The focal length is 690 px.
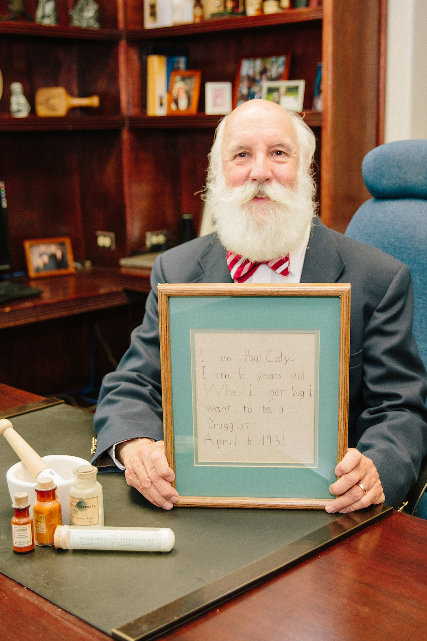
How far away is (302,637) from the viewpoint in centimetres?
73

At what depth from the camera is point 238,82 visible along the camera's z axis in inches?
124

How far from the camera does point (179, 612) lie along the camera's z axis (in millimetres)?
766

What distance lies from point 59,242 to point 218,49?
1.22 m

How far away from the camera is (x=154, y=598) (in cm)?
80

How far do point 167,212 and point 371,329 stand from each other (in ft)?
7.84

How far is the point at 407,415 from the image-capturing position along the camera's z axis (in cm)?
122

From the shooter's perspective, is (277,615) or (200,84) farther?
(200,84)

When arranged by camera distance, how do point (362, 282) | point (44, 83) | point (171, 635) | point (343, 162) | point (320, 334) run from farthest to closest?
point (44, 83) → point (343, 162) → point (362, 282) → point (320, 334) → point (171, 635)

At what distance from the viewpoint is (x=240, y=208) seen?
1.43 meters

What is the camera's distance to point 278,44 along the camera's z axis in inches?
122

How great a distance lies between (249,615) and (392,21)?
8.87 ft

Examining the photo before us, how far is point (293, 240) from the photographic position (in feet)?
4.61

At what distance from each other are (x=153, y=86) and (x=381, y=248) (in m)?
2.00

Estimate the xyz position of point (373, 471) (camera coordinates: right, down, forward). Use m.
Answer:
(0.24, 0.22, 1.01)

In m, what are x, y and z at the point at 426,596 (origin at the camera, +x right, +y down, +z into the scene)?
(0.25, 0.32, 0.80)

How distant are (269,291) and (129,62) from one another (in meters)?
2.67

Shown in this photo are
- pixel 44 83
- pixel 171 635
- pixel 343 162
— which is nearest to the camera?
pixel 171 635

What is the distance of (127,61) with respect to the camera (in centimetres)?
327

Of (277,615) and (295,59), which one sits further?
(295,59)

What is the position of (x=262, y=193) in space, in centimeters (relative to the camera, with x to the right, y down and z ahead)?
(10, -26, 142)

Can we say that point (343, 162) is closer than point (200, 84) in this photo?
Yes

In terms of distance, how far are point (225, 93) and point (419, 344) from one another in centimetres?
201
